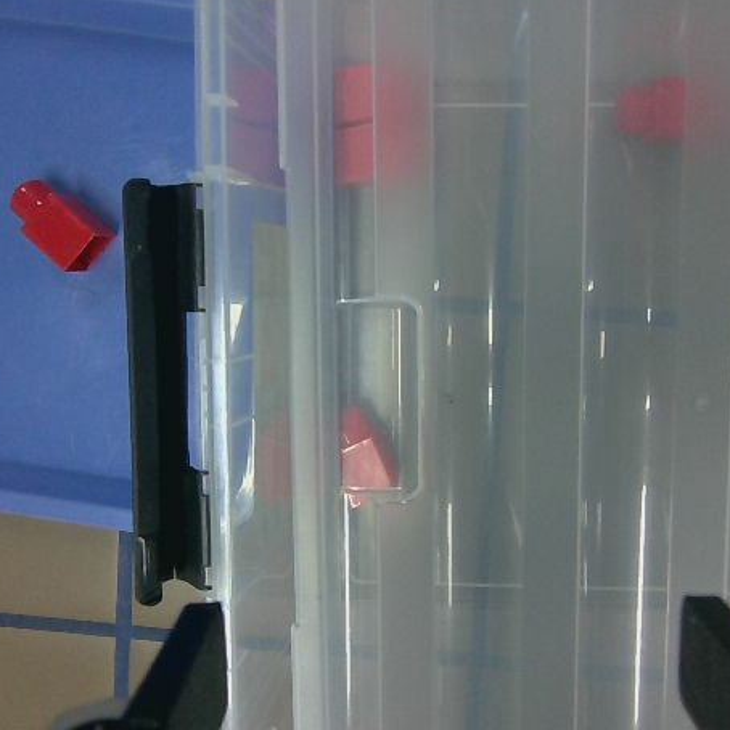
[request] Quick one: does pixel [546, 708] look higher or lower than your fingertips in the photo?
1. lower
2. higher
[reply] 1
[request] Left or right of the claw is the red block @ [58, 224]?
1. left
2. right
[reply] 1
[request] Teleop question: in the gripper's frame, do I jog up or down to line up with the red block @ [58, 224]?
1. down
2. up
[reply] 2
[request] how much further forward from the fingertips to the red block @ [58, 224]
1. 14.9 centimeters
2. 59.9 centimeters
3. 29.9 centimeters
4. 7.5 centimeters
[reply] 3
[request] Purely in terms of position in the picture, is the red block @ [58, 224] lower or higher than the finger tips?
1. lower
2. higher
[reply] 2
